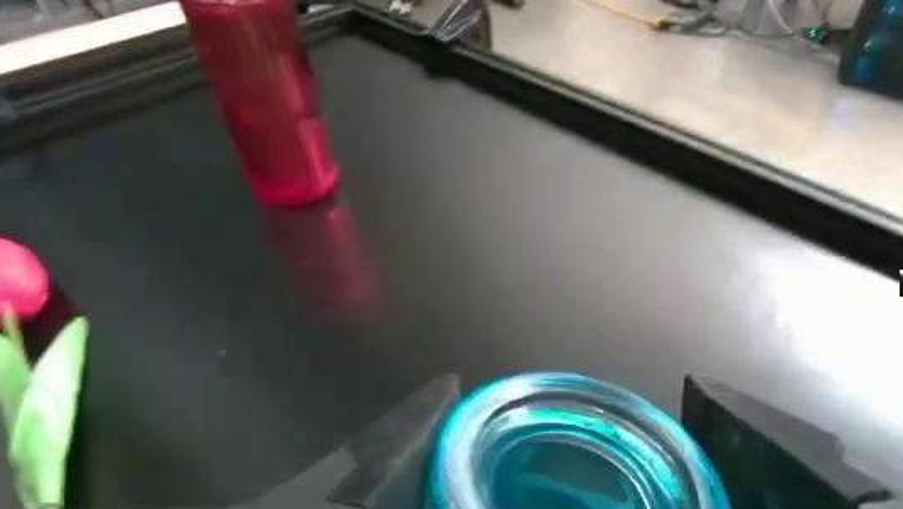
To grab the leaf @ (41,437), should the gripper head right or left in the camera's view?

Left

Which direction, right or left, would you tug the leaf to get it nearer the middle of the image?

Right

